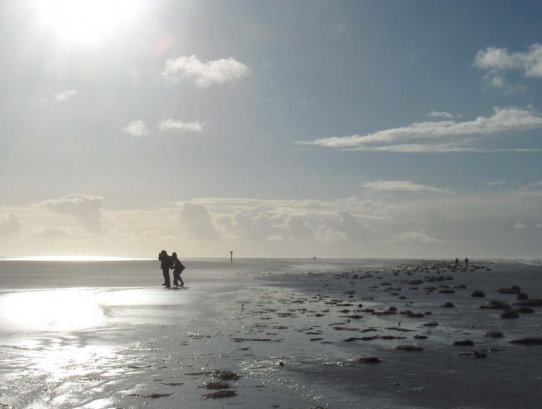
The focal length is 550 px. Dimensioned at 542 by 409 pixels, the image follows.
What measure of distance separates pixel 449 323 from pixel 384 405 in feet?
37.2

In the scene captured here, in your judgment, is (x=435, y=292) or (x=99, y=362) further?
(x=435, y=292)

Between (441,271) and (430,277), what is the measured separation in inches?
672

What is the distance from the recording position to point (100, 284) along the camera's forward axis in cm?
4130

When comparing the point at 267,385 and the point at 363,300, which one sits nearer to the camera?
the point at 267,385

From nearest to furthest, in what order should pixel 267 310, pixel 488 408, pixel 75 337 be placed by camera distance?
pixel 488 408 → pixel 75 337 → pixel 267 310

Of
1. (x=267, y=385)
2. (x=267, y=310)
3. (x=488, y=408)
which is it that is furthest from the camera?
(x=267, y=310)

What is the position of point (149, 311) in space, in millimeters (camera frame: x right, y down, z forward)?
(-4978, 4450, 22764)

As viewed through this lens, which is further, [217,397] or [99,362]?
[99,362]

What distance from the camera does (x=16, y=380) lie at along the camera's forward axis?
10.7m

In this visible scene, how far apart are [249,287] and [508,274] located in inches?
1323

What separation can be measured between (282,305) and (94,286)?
18187 mm

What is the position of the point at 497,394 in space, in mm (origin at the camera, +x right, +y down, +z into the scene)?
(4148, 3479, 9631)

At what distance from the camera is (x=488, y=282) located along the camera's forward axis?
43753 mm

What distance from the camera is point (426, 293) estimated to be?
3262cm

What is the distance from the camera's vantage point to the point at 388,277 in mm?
53314

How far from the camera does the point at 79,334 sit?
16.5 meters

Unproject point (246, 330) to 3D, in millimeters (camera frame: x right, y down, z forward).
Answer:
(-768, 4058, 17472)

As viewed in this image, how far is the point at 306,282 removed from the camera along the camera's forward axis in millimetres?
44604

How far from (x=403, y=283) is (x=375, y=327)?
25427 mm

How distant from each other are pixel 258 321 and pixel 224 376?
880 cm

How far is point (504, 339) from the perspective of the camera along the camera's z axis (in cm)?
1560

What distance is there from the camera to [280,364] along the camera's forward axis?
40.3ft
